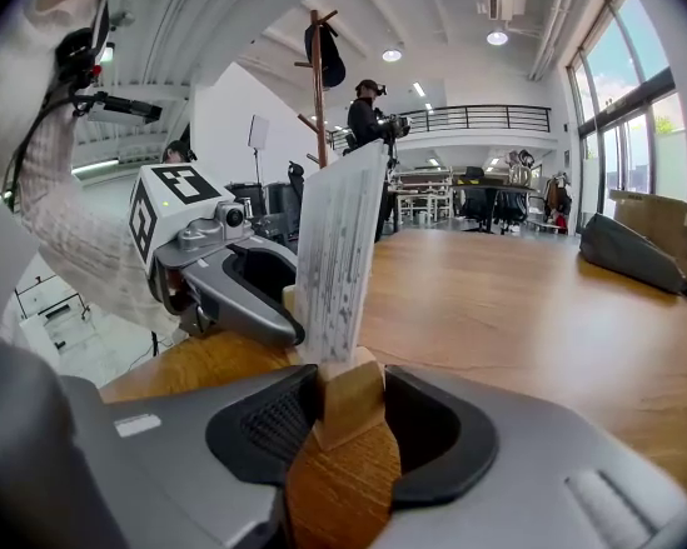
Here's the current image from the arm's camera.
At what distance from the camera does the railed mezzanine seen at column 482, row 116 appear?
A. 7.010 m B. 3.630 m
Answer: B
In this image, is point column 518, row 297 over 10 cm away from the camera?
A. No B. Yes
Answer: B
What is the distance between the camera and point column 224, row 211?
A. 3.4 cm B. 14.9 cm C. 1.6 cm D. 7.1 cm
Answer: B
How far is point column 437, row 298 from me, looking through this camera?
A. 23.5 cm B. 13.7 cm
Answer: A
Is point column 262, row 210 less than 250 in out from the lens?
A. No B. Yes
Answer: B
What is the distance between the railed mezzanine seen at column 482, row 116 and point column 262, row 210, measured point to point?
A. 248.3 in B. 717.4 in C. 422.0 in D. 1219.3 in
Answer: A
